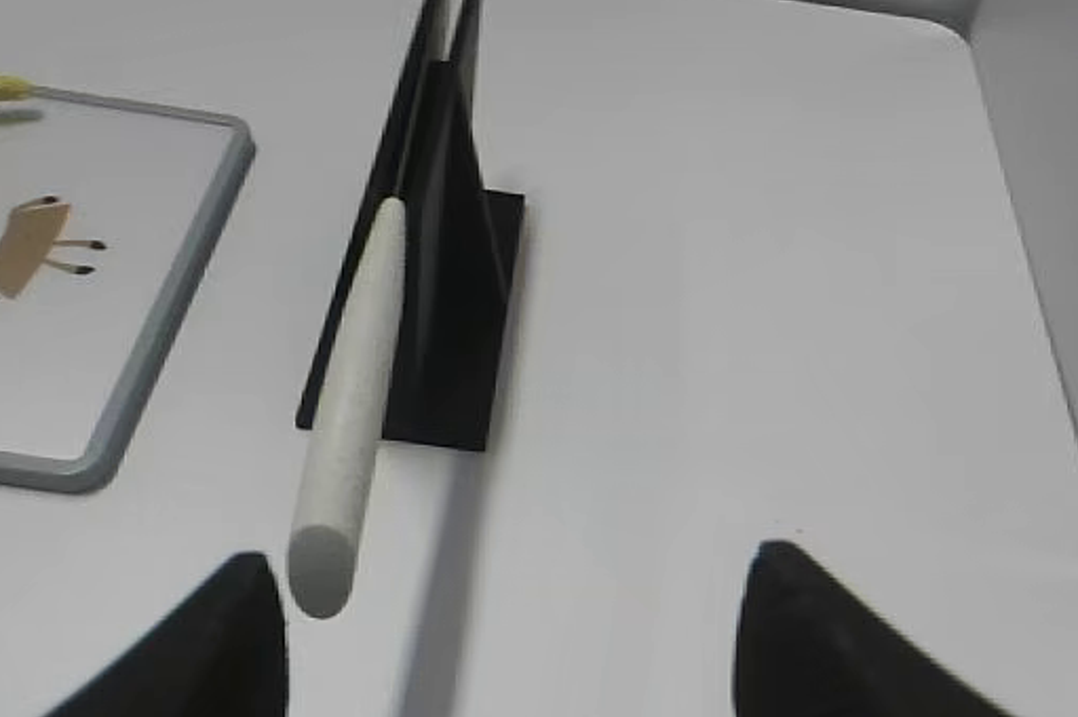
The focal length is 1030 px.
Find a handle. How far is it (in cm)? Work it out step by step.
Pixel: (355, 427)
Opposite edges: (319, 401), (385, 414)
Apparent size = sqrt((385 - 319)^2 + (414 - 401)^2) = 67 px
True size: about 1.9 cm
Distance from the camera = focal length * true size / apparent size = 1030 * 1.9 / 67 = 29.2 cm
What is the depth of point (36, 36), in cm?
55.5
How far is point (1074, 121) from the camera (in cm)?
49.7
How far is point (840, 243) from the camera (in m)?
0.518
